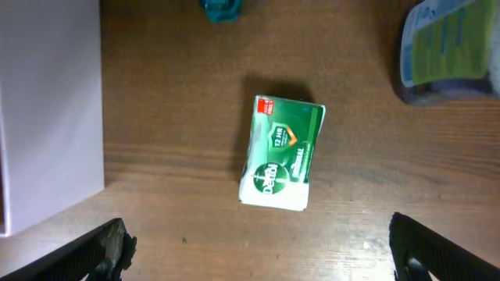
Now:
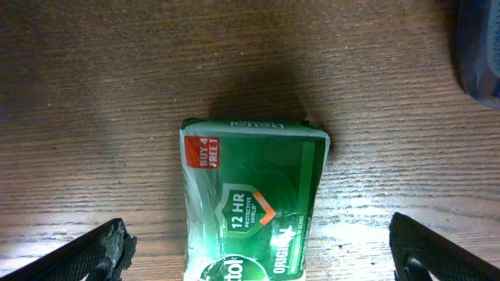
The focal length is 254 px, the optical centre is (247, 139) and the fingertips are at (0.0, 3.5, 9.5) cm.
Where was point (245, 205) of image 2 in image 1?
[282, 134]
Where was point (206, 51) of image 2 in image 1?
[267, 65]
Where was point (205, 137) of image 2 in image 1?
[267, 100]
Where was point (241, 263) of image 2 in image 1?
[276, 167]
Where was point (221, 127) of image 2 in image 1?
[275, 97]
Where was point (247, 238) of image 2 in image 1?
[281, 152]
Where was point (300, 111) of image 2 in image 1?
[312, 100]
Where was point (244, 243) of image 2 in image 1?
[279, 155]
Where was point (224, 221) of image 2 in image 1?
[271, 141]
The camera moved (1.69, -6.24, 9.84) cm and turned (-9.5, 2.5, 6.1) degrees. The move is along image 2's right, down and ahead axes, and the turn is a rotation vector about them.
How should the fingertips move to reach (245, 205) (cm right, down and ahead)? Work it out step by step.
In image 1: (282, 134)
Lens distortion: small
Corrected for the turn = (282, 134) rotated by (9.5, -2.5, -6.1) degrees = (268, 88)
Shift in y = 88 - 205 = -117 px
Pixels from centre = 88 - 139 = -51 px
Depth = (focal length * move down - pixels from centre * move ahead) / shift = (254 * (-6.24) - (-51) * 9.84) / (-117) = (-1584.96 - (-501.84)) / (-117) = -1083.12 / (-117) = 9.3 cm
Right of the camera = (x - centre x) * depth / focal length = (245 - 247) * 9.3 / 254 = -0.1 cm
Down from the camera = (y - centre y) * depth / focal length = (205 - 139) * 9.3 / 254 = 2.4 cm
Offset = (right, down, depth) - fingertips = (-0.1, 2.4, 9.3) - (0.0, 3.5, 9.5) = (-0.1, -1.1, -0.2) cm
Between the fingers? maybe
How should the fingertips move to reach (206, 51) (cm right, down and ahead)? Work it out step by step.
In image 1: (267, 65)
Lens distortion: small
Corrected for the turn = (267, 65) rotated by (9.5, -2.5, -6.1) degrees = (246, 16)
Shift in x = 246 - 206 = 40 px
Pixels from centre = 246 - 247 = -1 px
Depth = (focal length * move right - pixels from centre * move ahead) / shift = (254 * 1.69 - (-1) * 9.84) / 40 = (429.26 - (-9.84)) / 40 = 439.1 / 40 = 11.0 cm
Right of the camera = (x - centre x) * depth / focal length = (206 - 247) * 11.0 / 254 = -1.8 cm
Down from the camera = (y - centre y) * depth / focal length = (51 - 139) * 11.0 / 254 = -3.8 cm
Offset = (right, down, depth) - fingertips = (-1.8, -3.8, 11.0) - (0.0, 3.5, 9.5) = (-1.8, -7.3, 1.5) cm
Between the fingers? no
